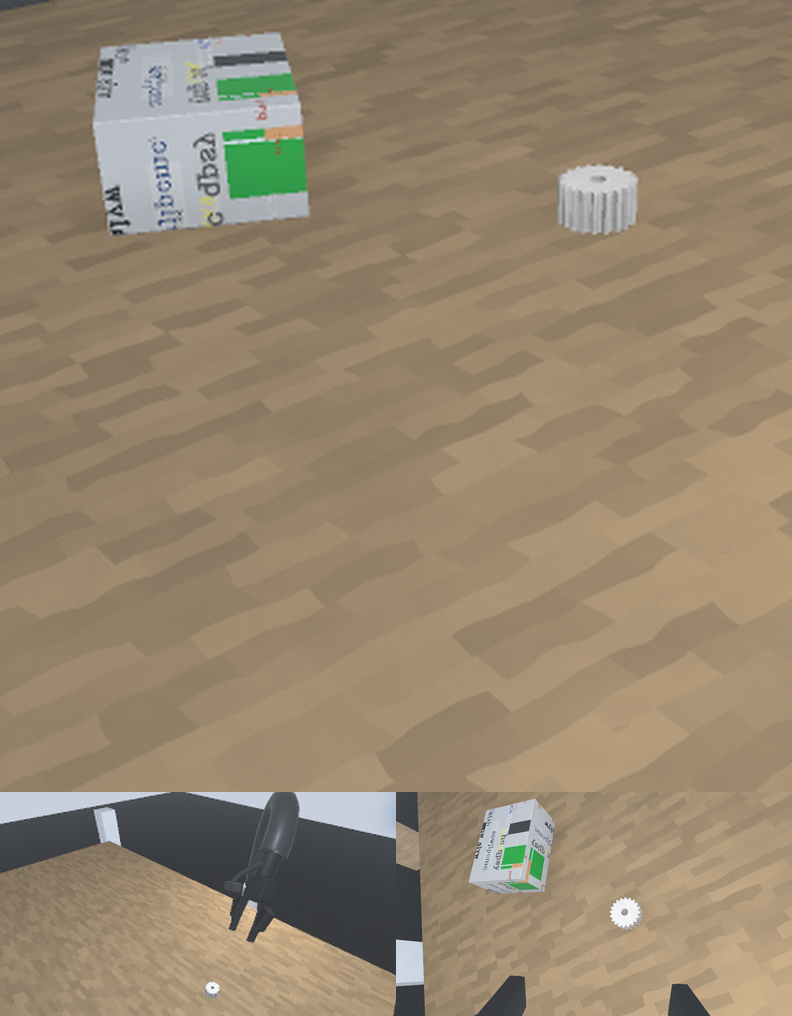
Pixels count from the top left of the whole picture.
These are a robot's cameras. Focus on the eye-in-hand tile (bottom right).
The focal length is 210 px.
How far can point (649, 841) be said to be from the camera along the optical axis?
337 millimetres

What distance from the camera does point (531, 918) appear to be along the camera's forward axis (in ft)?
1.252

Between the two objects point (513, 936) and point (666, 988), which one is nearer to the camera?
point (666, 988)

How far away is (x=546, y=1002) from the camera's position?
328mm

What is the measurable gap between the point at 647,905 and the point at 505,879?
0.738 feet

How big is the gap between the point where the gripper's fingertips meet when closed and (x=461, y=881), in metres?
0.481

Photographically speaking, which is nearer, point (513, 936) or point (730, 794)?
point (730, 794)

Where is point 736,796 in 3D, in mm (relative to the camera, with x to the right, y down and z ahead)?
(203, -153, 305)

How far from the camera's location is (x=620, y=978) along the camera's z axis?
29.7 centimetres

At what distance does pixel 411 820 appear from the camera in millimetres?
1969

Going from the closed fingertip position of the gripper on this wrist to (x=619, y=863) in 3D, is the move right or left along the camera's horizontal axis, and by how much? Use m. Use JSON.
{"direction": "right", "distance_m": 0.039}

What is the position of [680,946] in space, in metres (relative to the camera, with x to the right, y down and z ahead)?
(0.113, 0.056, 0.280)

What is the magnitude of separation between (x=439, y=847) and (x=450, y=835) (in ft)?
0.134

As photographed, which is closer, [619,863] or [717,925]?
[717,925]

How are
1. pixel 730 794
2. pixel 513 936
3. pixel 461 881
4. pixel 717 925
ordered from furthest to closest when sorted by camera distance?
pixel 461 881 > pixel 513 936 > pixel 730 794 > pixel 717 925

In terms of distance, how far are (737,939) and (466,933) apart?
1.526 ft

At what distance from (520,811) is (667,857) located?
0.258 m

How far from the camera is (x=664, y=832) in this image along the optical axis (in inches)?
13.05

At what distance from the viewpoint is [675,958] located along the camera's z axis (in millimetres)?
279

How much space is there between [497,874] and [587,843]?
160mm

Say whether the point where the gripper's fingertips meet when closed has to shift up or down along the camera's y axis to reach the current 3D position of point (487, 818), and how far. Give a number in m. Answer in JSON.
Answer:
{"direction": "up", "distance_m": 0.211}

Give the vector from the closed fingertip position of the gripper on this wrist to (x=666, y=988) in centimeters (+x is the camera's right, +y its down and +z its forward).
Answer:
(9.1, 5.6, 15.3)

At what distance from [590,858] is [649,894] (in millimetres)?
124

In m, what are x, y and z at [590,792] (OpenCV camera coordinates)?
(-0.008, -0.213, 0.410)

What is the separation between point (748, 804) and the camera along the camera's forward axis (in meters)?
0.296

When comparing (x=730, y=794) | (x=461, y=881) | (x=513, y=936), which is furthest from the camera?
(x=461, y=881)

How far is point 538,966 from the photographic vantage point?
13.77 inches
